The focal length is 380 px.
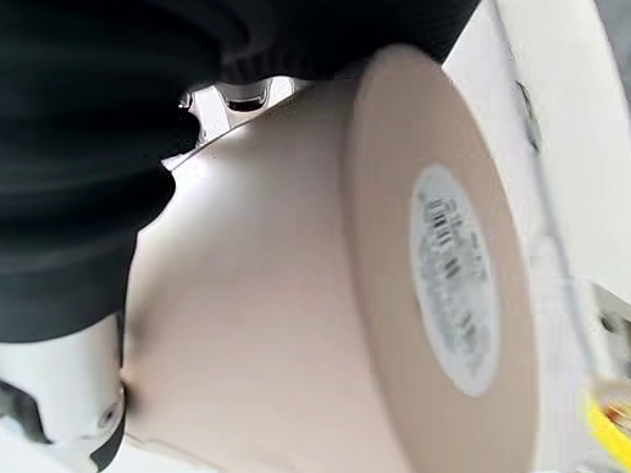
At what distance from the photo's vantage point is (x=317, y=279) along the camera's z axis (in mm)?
65

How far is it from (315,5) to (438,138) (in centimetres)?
4.3

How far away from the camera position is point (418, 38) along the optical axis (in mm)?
79

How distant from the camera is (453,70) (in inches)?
25.42

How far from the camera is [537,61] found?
55.8 centimetres

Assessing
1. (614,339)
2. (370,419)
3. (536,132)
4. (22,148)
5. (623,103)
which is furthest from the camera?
(536,132)

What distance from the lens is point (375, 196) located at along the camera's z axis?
0.07 meters

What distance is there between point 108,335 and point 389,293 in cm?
5.4

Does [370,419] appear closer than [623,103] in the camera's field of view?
Yes

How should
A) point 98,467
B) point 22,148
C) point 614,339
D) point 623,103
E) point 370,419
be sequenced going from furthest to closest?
point 614,339, point 623,103, point 98,467, point 370,419, point 22,148

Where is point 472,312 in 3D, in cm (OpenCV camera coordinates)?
(3.7, 1.8, 9.5)

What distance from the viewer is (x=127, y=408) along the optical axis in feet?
0.29

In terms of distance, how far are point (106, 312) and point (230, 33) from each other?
53mm

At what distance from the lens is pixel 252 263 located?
0.07 m

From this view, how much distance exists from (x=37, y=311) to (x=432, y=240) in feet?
0.25

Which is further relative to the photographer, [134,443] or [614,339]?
[614,339]

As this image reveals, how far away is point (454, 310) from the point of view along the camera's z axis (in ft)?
0.29

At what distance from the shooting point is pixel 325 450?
0.07 meters

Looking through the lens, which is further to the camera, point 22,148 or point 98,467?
point 98,467

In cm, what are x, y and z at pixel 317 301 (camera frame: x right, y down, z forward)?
(0.0, 1.1, 6.5)

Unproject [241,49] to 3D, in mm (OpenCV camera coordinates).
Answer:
(-13, -32, 64)

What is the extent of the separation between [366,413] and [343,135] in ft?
0.15

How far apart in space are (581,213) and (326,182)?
60.3 centimetres
